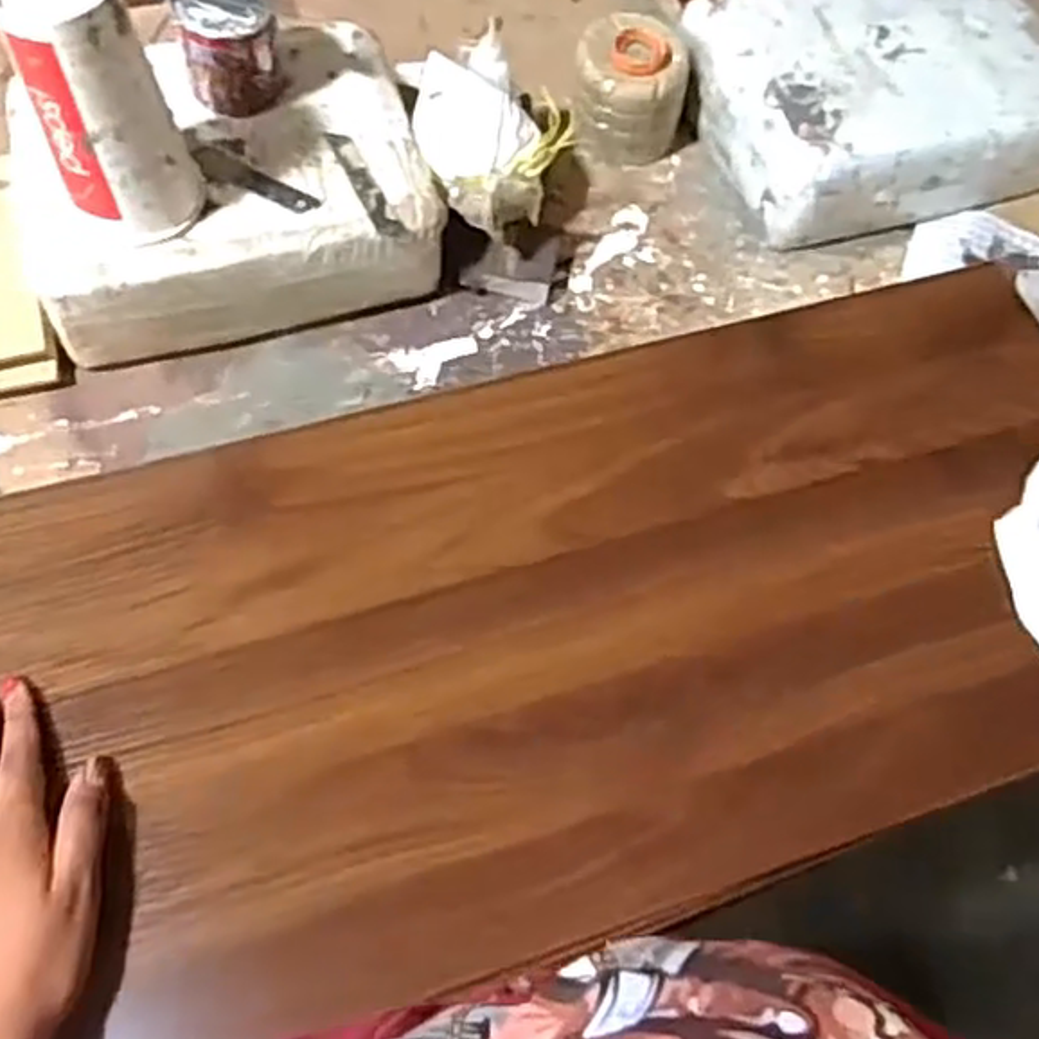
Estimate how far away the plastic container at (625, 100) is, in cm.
87.1
